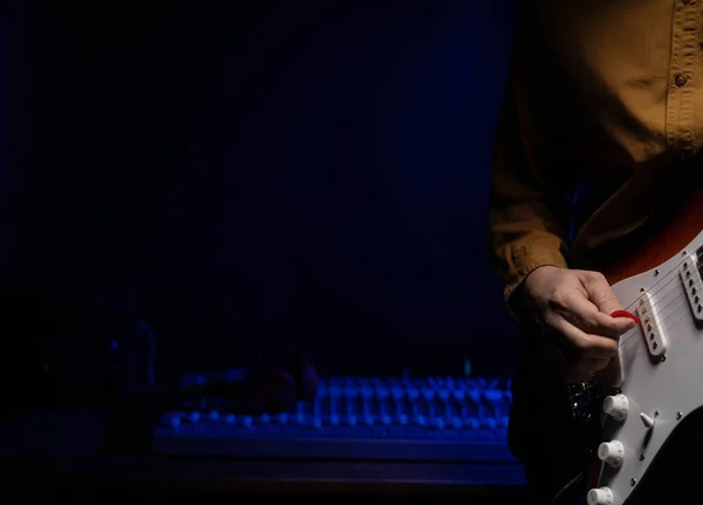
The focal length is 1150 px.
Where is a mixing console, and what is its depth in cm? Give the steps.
Pixel: (357, 423)
Endpoints: (154, 437), (505, 416)
Size in the image = sqrt((505 - 154)**2 + (437 - 416)**2) = 352 px
Physical size ~ 70.0 cm
Depth = focal length * physical size / size in the image = 1150 * 70.0 / 352 = 228.7 cm
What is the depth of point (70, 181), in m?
2.91
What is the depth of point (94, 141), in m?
2.91
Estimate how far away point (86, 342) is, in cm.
256.8
